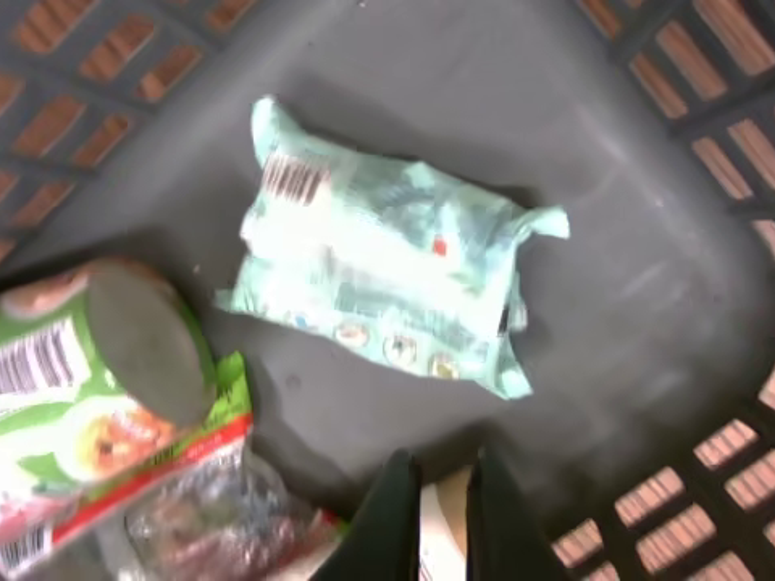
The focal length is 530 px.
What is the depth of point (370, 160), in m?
0.193
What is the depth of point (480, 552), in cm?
6.2
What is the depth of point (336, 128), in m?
0.208
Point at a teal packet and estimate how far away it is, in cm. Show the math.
Location: (378, 268)
Edge pixels: (355, 351), (422, 163)
Apparent size = sqrt((422 - 355)^2 + (351 - 163)^2) = 200 px
Actual size ≈ 7.3 cm
Distance from the camera = focal length * actual size / apparent size = 530 * 7.3 / 200 = 19.3 cm
